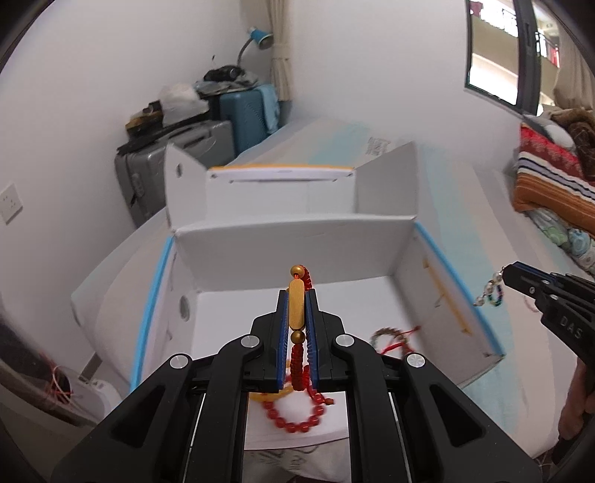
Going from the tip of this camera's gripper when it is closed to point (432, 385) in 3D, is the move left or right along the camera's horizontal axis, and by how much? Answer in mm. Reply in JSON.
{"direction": "right", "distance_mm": 41}

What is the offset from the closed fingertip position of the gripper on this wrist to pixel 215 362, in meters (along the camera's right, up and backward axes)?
(-0.025, -0.003, 0.068)

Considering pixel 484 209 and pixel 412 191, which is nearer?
pixel 412 191

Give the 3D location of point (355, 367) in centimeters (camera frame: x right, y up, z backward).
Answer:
(1.8, -3.7, -6.1)

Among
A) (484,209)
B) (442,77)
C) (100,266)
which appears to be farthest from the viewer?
(442,77)

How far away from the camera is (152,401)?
0.044 meters

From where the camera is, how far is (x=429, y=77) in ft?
2.590

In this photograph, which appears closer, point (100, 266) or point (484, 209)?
point (100, 266)

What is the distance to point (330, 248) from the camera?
1.011 ft

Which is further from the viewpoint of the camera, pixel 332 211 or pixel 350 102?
pixel 350 102

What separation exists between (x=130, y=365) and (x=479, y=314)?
460mm

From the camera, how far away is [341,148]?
0.893 metres

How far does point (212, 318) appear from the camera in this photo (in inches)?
11.75

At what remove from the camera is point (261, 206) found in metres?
0.484

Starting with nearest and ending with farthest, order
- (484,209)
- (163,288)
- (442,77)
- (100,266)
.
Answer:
(163,288) < (100,266) < (484,209) < (442,77)

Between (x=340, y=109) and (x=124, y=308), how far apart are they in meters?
1.277

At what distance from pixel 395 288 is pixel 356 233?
131mm

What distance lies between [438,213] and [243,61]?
1275 millimetres

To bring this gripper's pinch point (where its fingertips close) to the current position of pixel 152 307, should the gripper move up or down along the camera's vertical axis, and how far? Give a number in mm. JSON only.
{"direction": "down", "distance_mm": 24}

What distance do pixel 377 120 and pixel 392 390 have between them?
1.288 m

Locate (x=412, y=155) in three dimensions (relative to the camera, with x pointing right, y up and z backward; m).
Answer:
(0.176, 0.134, -0.295)

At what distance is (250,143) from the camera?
95.1 cm

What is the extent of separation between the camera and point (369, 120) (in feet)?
3.504

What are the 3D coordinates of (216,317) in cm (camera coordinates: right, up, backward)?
(-11.2, -10.4, -30.1)

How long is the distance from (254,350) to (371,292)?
0.306 m

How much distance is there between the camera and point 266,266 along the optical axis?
1.026 ft

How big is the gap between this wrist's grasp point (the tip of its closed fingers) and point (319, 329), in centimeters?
4.8
